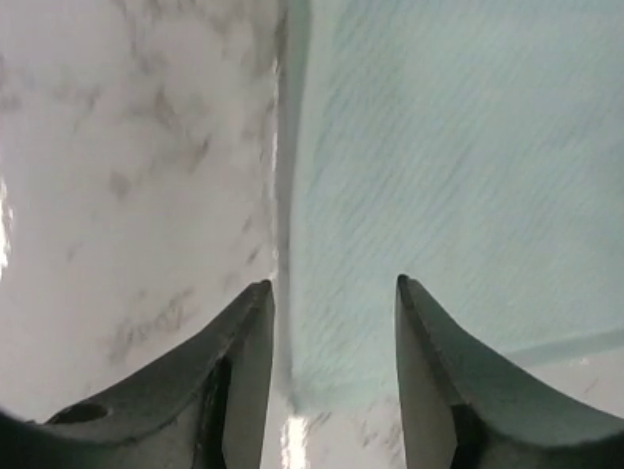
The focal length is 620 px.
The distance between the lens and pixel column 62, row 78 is 8 inches.
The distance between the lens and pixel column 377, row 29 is 9 inches.
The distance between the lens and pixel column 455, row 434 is 3 inches.
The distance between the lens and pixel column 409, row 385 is 5 inches.
